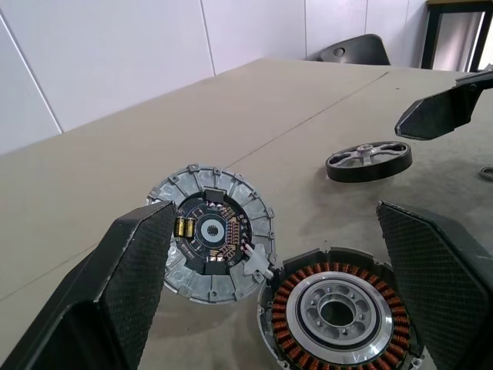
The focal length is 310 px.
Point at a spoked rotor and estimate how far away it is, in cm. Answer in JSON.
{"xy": [369, 161], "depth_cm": 23.7}
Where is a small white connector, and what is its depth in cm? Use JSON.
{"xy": [258, 263], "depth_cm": 13.4}
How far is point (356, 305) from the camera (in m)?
0.122
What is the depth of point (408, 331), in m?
0.113
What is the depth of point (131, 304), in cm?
6.5
